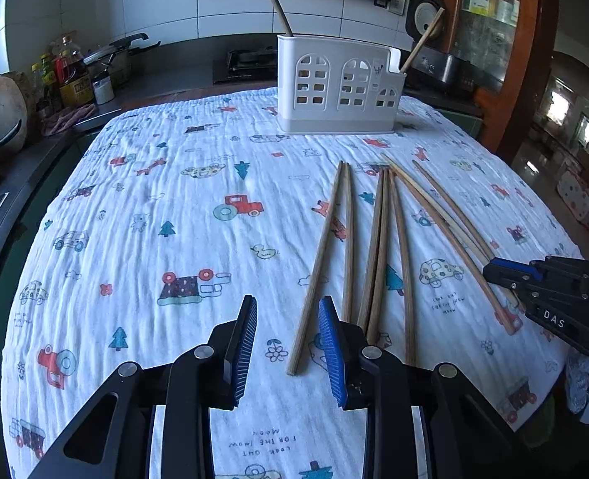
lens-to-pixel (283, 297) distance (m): 0.176
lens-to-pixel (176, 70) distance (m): 0.780
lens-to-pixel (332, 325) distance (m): 0.090
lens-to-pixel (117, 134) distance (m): 0.358
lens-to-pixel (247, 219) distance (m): 0.225
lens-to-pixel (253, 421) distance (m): 0.119
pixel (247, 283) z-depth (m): 0.182
